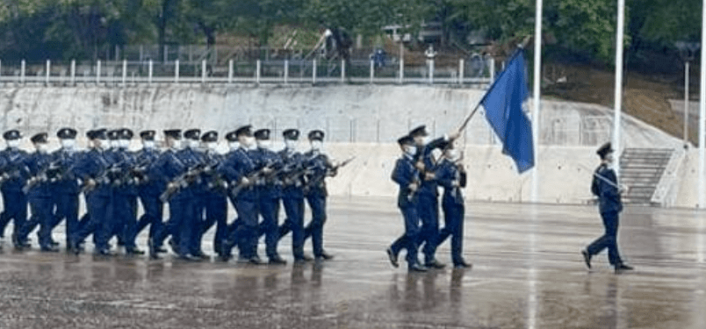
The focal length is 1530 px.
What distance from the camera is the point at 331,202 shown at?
127ft

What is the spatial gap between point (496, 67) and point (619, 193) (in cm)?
3604

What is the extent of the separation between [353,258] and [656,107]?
34.6 m

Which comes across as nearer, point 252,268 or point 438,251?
point 252,268

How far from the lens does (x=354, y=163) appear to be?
43.4 m

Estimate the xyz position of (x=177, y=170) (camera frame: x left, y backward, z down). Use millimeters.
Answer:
(2232, -19547, 78)

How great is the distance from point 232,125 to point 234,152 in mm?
37155

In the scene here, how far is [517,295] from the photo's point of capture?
49.9 feet

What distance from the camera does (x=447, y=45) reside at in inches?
2488

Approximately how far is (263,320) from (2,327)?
2.15 meters

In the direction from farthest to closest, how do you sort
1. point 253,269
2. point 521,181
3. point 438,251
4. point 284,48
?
point 284,48, point 521,181, point 438,251, point 253,269

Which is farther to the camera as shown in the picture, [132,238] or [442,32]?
[442,32]

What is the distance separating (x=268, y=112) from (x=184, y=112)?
3405mm

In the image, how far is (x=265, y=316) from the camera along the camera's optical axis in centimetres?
1319

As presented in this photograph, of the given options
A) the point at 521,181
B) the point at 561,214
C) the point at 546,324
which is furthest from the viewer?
the point at 521,181

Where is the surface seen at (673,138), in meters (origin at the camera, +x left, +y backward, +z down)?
(-9.92, -47.56, -0.82)

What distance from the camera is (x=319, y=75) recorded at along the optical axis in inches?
2239

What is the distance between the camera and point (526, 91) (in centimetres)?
2231

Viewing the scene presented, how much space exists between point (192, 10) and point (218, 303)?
1996 inches

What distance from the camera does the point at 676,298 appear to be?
15.1m

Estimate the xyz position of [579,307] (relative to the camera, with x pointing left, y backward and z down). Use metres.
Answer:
(-2.10, -14.17, 1.32)

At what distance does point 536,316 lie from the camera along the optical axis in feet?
44.2

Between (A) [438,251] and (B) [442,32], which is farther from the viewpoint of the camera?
(B) [442,32]
